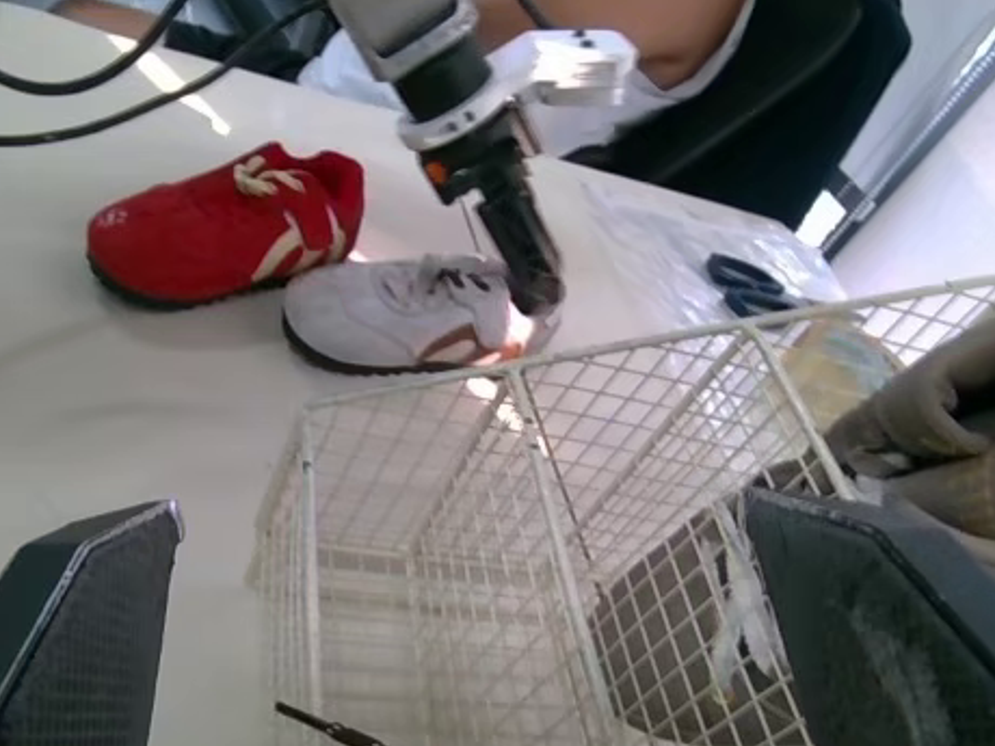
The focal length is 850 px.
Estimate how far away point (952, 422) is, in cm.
20.3
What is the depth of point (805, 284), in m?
0.749
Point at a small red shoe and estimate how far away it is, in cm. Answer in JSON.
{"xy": [269, 217], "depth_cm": 45.1}
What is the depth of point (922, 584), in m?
0.068
